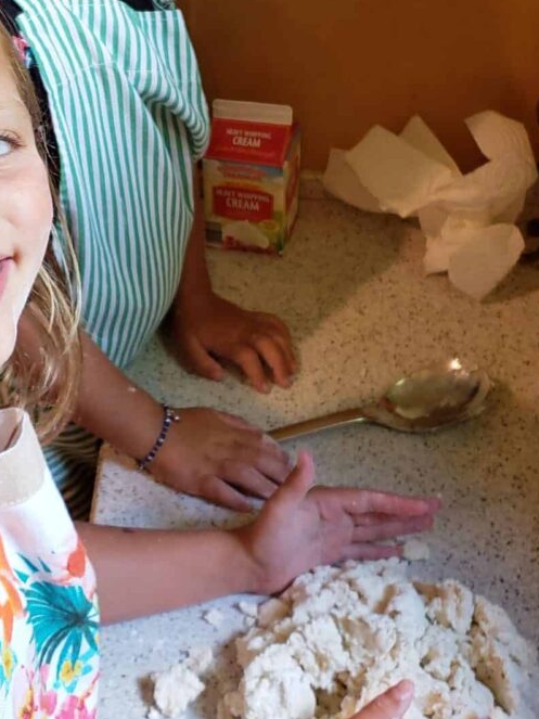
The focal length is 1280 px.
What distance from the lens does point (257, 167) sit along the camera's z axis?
114 centimetres

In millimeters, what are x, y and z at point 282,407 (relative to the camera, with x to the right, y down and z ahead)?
(10, 38, 1048)

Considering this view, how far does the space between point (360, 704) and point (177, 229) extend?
1.40 feet

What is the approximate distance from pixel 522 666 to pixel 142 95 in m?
0.49

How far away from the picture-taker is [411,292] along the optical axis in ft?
3.79

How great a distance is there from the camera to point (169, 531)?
3.03ft

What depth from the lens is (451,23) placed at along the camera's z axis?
119cm

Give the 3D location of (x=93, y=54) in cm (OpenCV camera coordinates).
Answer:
(-13, -23, 94)

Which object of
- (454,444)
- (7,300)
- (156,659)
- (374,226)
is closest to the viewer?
(7,300)

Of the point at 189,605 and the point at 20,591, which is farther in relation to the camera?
the point at 189,605

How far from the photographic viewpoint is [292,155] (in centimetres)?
117

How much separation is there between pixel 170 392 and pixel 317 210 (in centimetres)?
29

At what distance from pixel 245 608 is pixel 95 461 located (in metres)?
0.26

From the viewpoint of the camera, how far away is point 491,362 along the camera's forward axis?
109cm

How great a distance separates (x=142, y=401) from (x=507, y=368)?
0.31 metres

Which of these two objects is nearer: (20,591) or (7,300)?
(7,300)

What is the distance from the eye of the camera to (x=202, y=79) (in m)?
1.22

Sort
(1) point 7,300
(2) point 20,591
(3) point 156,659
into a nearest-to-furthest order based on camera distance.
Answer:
(1) point 7,300
(2) point 20,591
(3) point 156,659

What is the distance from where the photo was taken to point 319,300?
115cm

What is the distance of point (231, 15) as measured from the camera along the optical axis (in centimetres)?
120

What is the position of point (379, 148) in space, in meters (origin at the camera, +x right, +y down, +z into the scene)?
(0.11, -0.20, 1.23)

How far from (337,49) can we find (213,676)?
633 millimetres
